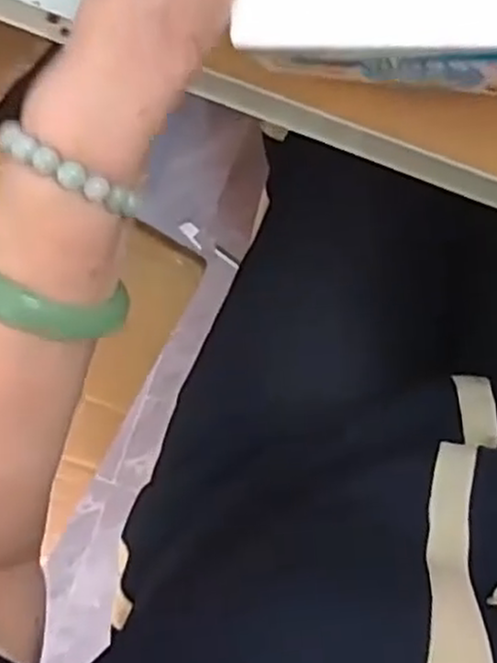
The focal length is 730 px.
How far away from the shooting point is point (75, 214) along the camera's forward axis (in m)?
0.272

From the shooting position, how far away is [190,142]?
101.1 cm

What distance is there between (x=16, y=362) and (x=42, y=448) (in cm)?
4.3

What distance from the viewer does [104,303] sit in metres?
0.313

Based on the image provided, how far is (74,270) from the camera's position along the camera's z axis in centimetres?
28.5

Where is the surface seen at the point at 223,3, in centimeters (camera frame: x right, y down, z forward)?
(-0.8, -11.6, 26.3)

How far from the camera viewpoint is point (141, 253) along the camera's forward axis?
0.529 m

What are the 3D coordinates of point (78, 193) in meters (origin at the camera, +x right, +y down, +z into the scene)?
(-0.059, -0.049, 0.269)

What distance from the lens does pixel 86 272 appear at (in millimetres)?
291

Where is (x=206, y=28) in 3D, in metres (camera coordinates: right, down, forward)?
(-0.014, -0.108, 0.264)

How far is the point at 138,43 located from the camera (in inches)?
9.91

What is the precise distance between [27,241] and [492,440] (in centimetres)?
25.5

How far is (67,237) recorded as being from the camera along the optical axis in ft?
0.901

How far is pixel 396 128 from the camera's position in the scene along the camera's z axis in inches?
14.81
